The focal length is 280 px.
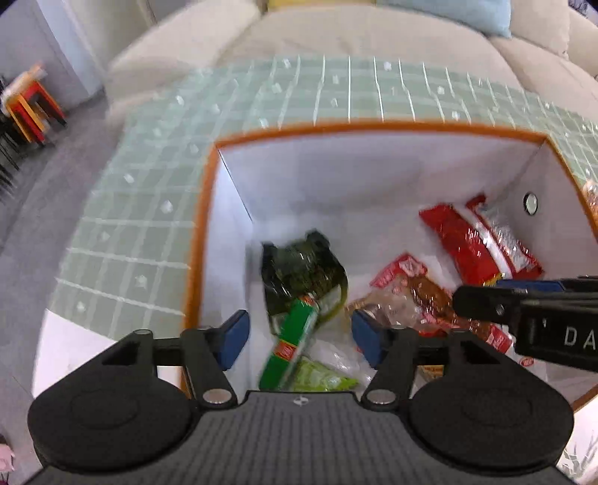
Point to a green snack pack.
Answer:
(292, 347)

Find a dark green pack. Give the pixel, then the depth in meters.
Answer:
[299, 269], 0.219 meters

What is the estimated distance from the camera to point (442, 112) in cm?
34.2

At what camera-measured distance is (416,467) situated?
0.122 ft

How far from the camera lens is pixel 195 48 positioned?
0.495 meters

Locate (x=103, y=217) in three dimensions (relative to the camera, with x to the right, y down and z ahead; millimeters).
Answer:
(-277, -45, 321)

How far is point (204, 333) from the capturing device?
0.097 metres

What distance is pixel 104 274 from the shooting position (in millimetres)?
281

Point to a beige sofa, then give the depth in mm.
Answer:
(336, 34), 479 mm

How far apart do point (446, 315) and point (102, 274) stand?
1.217 ft

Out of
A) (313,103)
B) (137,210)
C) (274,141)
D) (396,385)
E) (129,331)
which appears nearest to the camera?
(396,385)

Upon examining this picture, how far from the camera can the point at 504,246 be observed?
20.4cm

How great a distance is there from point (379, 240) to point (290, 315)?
0.112 metres

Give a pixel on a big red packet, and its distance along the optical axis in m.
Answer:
[482,238], 0.212 m

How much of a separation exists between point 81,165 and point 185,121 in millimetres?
1229

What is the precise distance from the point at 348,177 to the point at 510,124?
0.350m

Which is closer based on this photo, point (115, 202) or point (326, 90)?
point (115, 202)

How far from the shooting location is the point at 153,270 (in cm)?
27.5

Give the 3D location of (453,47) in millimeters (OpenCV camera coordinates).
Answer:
(349, -460, 436)

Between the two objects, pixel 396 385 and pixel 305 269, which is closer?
pixel 396 385

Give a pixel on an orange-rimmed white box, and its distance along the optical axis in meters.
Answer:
(374, 124), 0.177 meters

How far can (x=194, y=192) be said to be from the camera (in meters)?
0.315
